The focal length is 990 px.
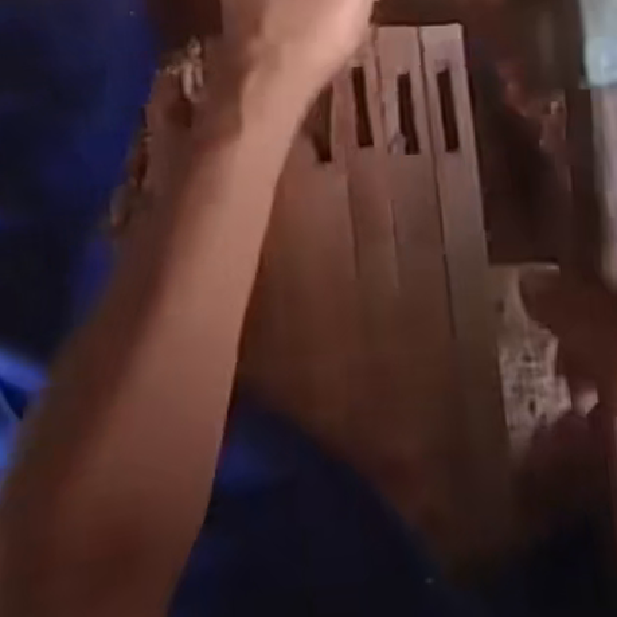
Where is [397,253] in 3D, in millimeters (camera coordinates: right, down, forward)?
(57, -36, 627)

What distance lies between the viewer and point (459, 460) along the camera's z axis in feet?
2.034

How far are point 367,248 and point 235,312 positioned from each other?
0.195 m

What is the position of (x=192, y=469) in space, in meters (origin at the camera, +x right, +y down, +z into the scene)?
(-0.048, 0.066, 0.437)

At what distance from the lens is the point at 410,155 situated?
0.629m

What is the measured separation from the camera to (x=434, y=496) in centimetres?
61.5

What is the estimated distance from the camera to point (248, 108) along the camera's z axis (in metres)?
0.419

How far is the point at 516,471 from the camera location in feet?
2.006

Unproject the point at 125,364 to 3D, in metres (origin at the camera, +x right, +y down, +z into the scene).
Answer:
(-0.072, 0.021, 0.409)

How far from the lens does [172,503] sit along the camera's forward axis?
1.405 ft

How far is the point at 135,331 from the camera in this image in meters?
0.413

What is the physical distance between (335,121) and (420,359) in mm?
160

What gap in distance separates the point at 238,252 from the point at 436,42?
26.6 cm

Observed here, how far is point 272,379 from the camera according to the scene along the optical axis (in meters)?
0.609

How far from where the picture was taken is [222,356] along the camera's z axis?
44.7cm
